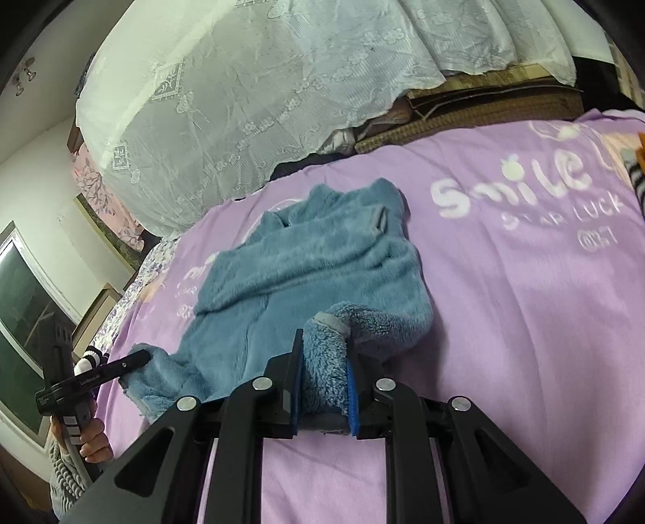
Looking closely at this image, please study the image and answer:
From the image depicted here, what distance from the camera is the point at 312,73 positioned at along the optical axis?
1.581 ft

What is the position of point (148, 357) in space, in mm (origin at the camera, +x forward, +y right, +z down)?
(238, -218, 103)

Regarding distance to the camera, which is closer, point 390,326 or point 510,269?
point 390,326

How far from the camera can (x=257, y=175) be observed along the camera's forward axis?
2.524 ft

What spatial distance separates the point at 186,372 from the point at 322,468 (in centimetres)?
19.1

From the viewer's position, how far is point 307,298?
25.9 centimetres

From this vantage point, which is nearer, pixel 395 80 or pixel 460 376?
pixel 460 376

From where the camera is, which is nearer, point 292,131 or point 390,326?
point 390,326

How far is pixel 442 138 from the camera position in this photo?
350 mm

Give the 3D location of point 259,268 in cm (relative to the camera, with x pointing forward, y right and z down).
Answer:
(32.6, -8.8, -0.8)

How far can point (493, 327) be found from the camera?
5.69 inches

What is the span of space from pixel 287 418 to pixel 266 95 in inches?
29.86

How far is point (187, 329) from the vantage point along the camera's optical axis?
0.353 meters

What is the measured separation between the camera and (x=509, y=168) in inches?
9.05

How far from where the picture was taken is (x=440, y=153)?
318 mm

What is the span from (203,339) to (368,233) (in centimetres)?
26.4

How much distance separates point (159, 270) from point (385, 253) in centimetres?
94.7

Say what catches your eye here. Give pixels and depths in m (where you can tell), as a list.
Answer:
- blanket (524, 323): 0.131 m
- jacket (323, 258): 0.275 m
- window (24, 315)
